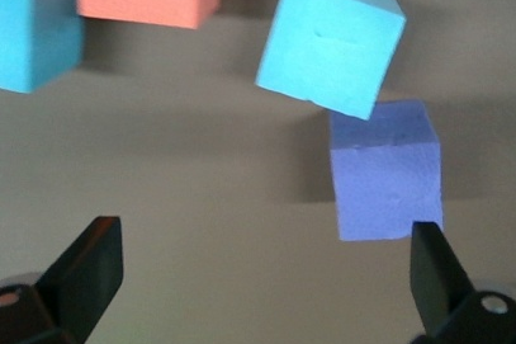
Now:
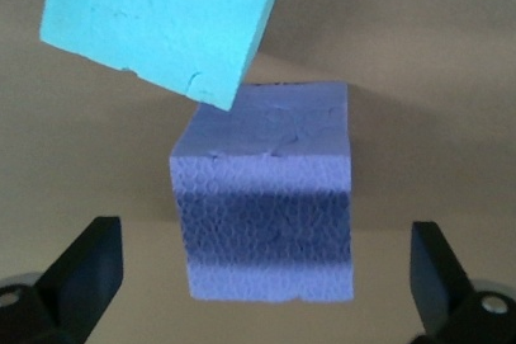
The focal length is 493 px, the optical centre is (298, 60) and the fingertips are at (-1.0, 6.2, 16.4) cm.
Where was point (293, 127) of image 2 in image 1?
[398, 128]
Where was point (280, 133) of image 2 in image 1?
[392, 132]
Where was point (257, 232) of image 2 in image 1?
[383, 193]
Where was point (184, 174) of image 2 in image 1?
[340, 159]
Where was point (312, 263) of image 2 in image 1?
[417, 212]
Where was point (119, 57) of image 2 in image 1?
[304, 92]
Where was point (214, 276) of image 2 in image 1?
[355, 224]
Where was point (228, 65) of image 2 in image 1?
[367, 93]
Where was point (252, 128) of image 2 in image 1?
[374, 130]
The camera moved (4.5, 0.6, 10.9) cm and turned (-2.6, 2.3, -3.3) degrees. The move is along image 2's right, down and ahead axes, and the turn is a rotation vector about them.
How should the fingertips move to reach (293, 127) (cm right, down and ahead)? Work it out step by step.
Match in image 1: (398, 128)
Lens distortion: small
With the camera's turn undone = (398, 128) rotated by (2.6, -2.3, 3.3) degrees = (374, 110)
Parallax in x = 374 - 293 = 81 px
Pixels from centre = 374 - 298 = 76 px
Depth = (focal length · move right - pixels from centre · move ahead) / parallax = (493 · 4.5 - 76 · 10.9) / 81 = (2218.5 - 828.4) / 81 = 1390.1 / 81 = 17.2 cm
Right of the camera = (x - centre x) · depth / focal length = (293 - 298) · 17.2 / 493 = -0.2 cm
Down from the camera = (y - centre y) · depth / focal length = (127 - 60) · 17.2 / 493 = 2.3 cm
From the fingertips = (right, down, depth) - fingertips = (-0.2, 2.3, 17.2) - (-1.0, 6.2, 16.4) = (0.8, -3.9, 0.8) cm
Between the fingers? no
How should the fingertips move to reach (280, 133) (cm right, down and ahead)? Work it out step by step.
Match in image 1: (392, 132)
Lens distortion: small
With the camera's turn undone = (392, 132) rotated by (2.6, -2.3, 3.3) degrees = (368, 114)
Parallax in x = 368 - 280 = 88 px
Pixels from centre = 368 - 298 = 70 px
Depth = (focal length · move right - pixels from centre · move ahead) / parallax = (493 · 4.5 - 70 · 10.9) / 88 = (2218.5 - 763) / 88 = 1455.5 / 88 = 16.5 cm
Right of the camera = (x - centre x) · depth / focal length = (280 - 298) · 16.5 / 493 = -0.6 cm
Down from the camera = (y - centre y) · depth / focal length = (133 - 60) · 16.5 / 493 = 2.4 cm
From the fingertips = (right, down, depth) - fingertips = (-0.6, 2.4, 16.5) - (-1.0, 6.2, 16.4) = (0.4, -3.8, 0.1) cm
Between the fingers? no
